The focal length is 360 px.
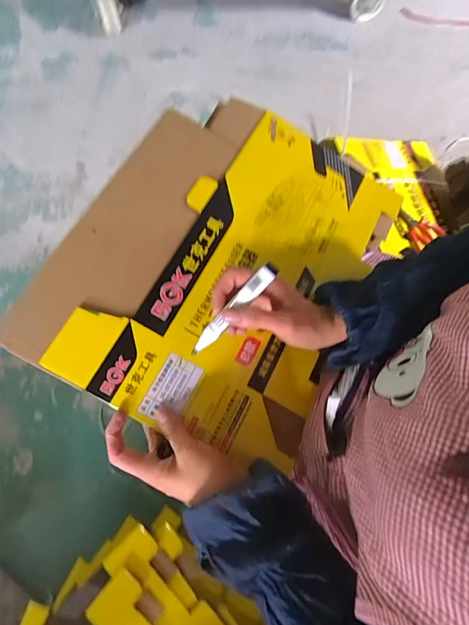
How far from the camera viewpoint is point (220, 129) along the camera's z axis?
48.9 centimetres

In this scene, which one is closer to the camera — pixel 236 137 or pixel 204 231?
pixel 204 231

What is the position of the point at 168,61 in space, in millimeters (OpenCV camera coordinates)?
(-213, -807, 1148)

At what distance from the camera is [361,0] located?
42.64 inches

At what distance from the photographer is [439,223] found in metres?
0.801

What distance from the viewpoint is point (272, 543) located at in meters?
0.300

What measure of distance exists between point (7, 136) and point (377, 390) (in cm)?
126.6

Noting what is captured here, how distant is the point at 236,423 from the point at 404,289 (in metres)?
0.232

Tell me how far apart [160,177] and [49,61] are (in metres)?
1.034

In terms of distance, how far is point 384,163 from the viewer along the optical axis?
801mm

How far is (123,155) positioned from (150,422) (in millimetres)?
910

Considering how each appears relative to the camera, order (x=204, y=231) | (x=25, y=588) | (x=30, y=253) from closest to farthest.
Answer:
1. (x=204, y=231)
2. (x=25, y=588)
3. (x=30, y=253)

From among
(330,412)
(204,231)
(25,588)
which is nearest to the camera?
(330,412)

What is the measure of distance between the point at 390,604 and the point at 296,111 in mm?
1383

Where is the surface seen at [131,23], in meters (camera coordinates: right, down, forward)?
(-0.360, -1.013, 1.250)

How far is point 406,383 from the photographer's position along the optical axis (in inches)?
11.58

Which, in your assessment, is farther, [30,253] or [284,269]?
[30,253]

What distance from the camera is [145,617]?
1.622 feet

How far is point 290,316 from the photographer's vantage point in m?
0.347

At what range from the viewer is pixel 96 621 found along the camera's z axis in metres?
0.479

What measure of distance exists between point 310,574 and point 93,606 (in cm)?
36.3

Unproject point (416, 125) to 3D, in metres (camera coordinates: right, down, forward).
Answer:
(0.604, -0.622, 1.185)

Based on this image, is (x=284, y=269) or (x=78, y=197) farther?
(x=78, y=197)
